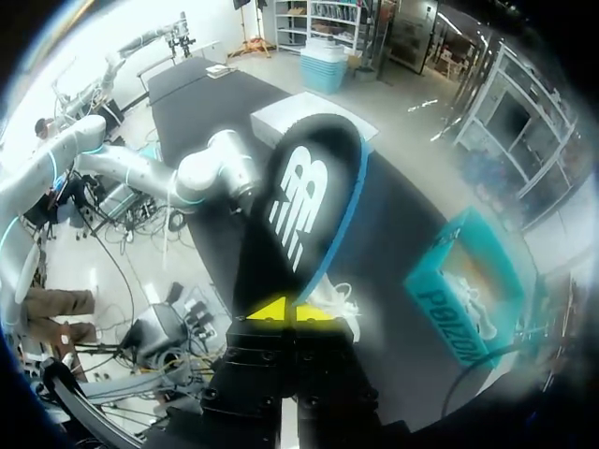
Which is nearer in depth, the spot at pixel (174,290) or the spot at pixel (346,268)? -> the spot at pixel (346,268)
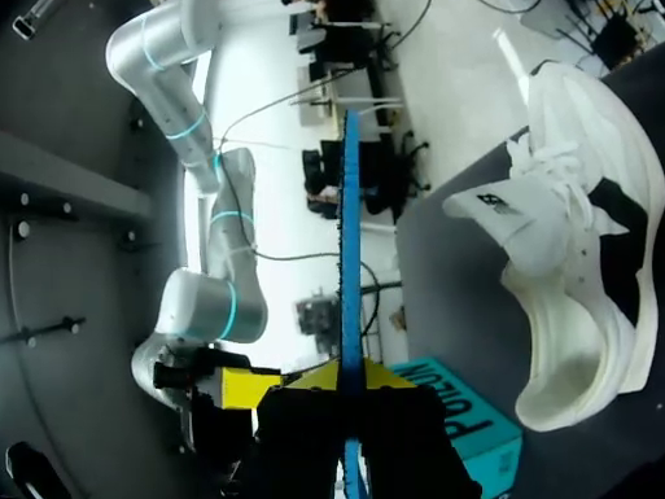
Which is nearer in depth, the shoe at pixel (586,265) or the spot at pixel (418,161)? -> the shoe at pixel (586,265)
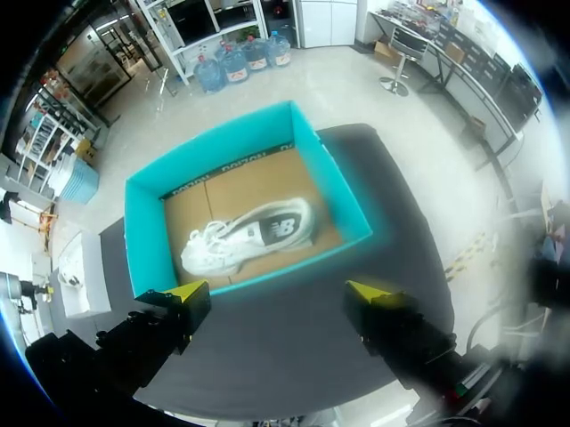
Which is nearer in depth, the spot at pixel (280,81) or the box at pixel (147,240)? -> the box at pixel (147,240)
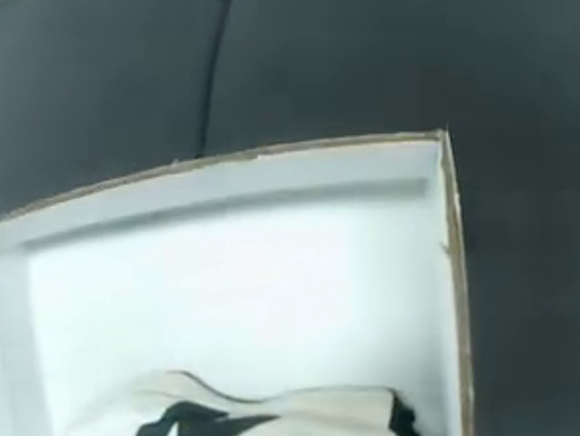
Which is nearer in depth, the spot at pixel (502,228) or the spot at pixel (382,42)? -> the spot at pixel (502,228)
